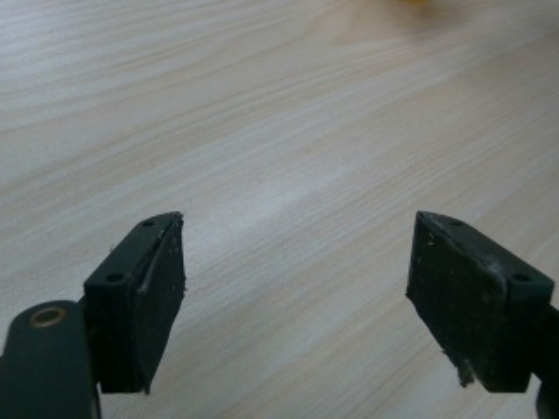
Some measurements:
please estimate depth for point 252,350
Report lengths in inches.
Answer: 5.4 inches
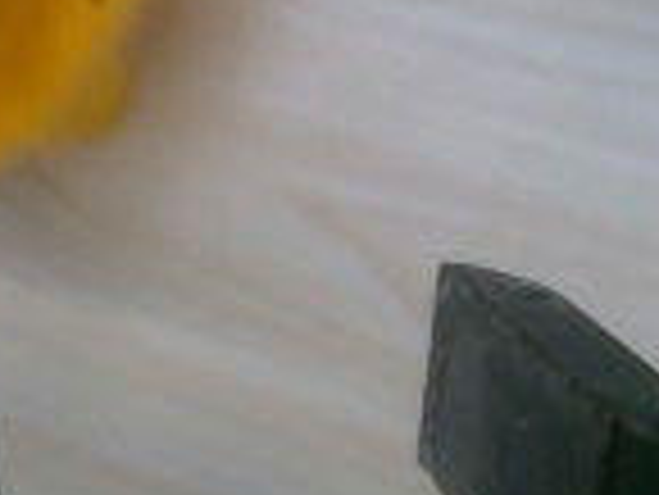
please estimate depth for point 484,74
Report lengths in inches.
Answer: 9.0 inches
